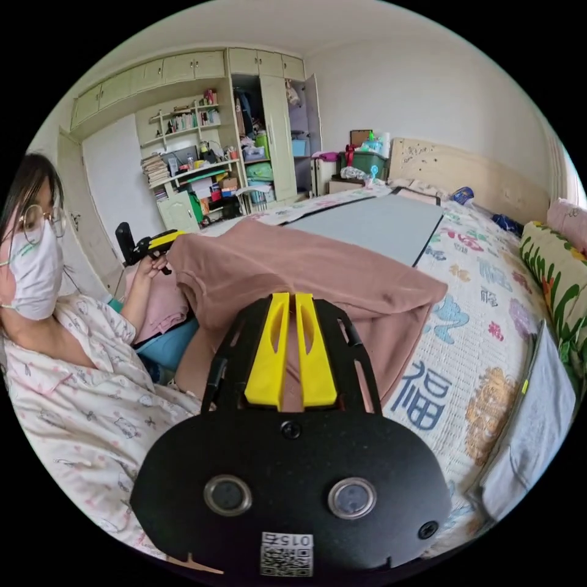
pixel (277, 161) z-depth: 9.5 feet
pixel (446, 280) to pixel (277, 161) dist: 12.4 feet
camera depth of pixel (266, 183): 10.2 feet
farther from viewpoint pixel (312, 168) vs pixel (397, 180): pixel (312, 168)
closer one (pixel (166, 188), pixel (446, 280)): pixel (446, 280)
